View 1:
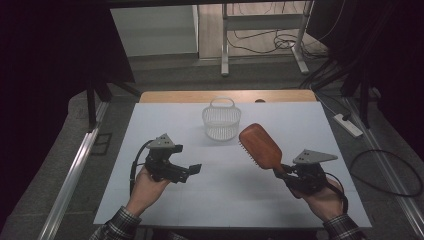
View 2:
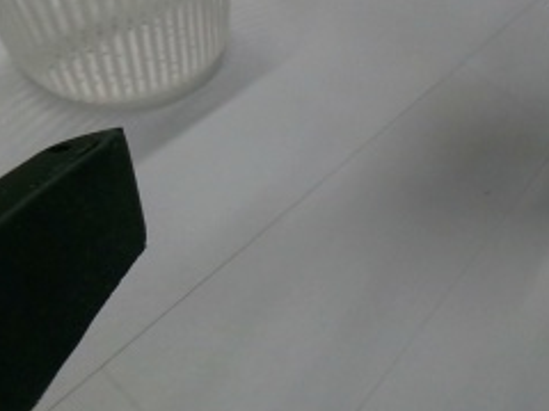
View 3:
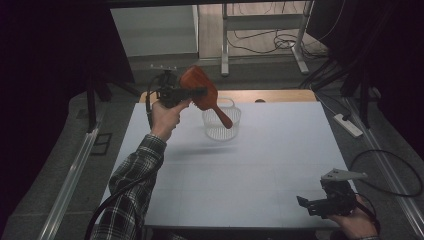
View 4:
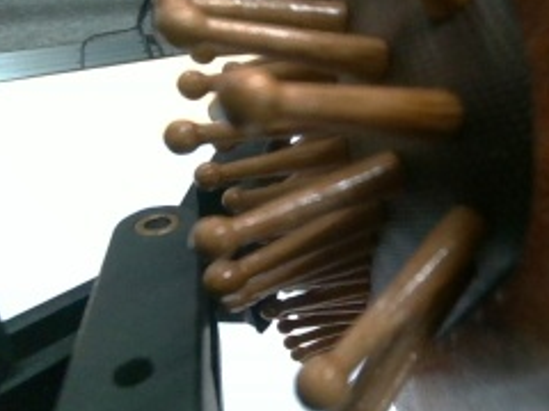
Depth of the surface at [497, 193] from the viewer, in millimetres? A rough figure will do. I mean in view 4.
55 mm
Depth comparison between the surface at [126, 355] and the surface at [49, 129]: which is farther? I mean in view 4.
The surface at [49, 129]
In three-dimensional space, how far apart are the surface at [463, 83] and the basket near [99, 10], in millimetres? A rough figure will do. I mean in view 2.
240 mm
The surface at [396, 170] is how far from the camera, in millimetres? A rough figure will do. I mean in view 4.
73 mm
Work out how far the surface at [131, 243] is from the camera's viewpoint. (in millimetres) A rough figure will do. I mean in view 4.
87 mm
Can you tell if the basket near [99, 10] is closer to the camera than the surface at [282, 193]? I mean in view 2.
Yes
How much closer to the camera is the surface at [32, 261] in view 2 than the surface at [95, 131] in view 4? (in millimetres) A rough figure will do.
323 mm
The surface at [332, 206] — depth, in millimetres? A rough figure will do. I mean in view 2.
275 mm
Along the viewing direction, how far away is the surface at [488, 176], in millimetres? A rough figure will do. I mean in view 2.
298 mm
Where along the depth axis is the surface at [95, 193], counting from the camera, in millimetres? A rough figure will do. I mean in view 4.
359 mm
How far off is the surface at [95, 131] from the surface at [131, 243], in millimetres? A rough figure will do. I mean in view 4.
330 mm
